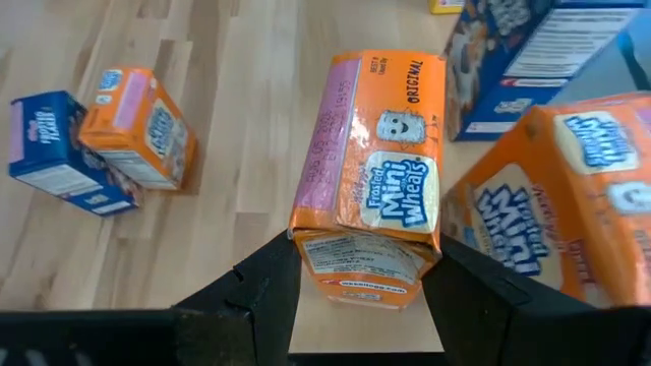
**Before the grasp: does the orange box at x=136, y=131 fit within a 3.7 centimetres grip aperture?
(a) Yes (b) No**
b

